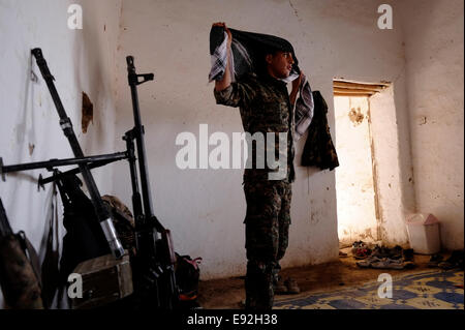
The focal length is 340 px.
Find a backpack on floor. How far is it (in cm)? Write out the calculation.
Pixel: (187, 276)
Edge pixels: (186, 256), (189, 300)
Span in the image = sqrt((189 - 186)**2 + (300 - 256)**2) = 44 px
Actual span ~ 32.2 cm
Depth = focal length * actual span / span in the image = 340 * 32.2 / 44 = 248.8 cm
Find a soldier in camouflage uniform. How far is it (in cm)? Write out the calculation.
Pixel: (257, 182)
Edge pixels: (264, 54), (266, 308)
Span in the image = sqrt((266 - 264)**2 + (308 - 54)**2) = 254 px
Actual span ~ 161.0 cm
Depth = focal length * actual span / span in the image = 340 * 161.0 / 254 = 215.5 cm
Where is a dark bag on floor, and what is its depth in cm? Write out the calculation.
Pixel: (79, 228)
Edge pixels: (66, 283), (74, 176)
Span in the image = sqrt((74 - 66)**2 + (283 - 176)**2) = 107 px
Actual span ~ 50.0 cm
Depth = focal length * actual span / span in the image = 340 * 50.0 / 107 = 158.9 cm
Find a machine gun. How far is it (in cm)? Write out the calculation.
Pixel: (146, 219)
Edge pixels: (129, 56), (160, 306)
Span in the image = sqrt((160 - 129)**2 + (306 - 56)**2) = 252 px
Actual span ~ 123.3 cm
Depth = focal length * actual span / span in the image = 340 * 123.3 / 252 = 166.4 cm
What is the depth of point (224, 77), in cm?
206.6
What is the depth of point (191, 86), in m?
3.183
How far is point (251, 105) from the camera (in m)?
2.261
